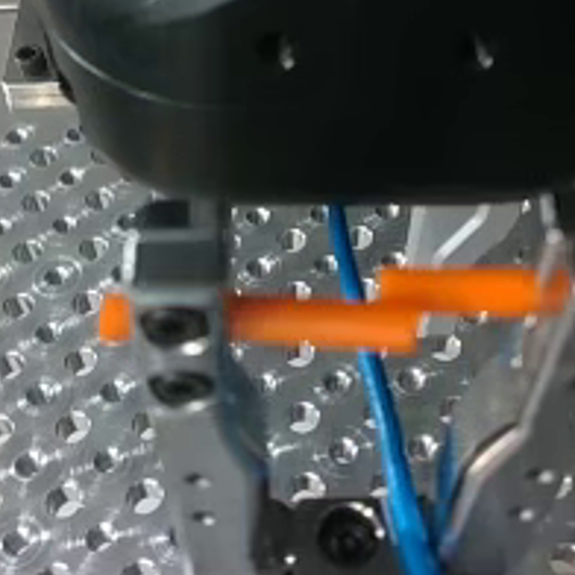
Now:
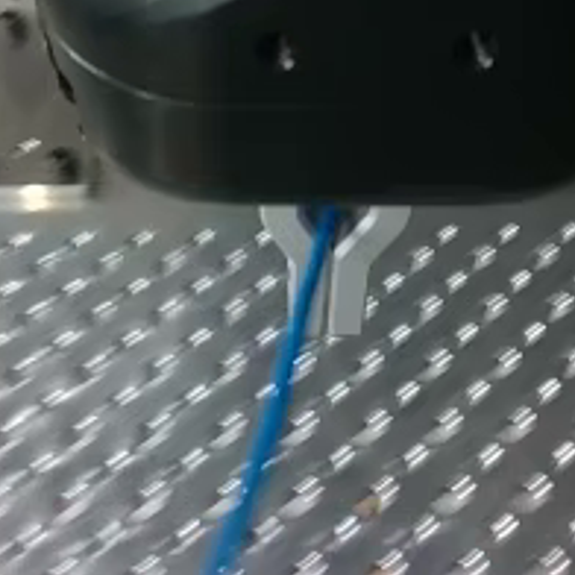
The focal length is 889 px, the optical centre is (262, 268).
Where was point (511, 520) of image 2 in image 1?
hidden
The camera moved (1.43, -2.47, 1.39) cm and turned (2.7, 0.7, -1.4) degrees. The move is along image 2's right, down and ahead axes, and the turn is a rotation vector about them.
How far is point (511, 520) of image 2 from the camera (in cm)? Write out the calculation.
In image 1: hidden, so can't triangulate
Depth by eye ≈ 22.9 cm
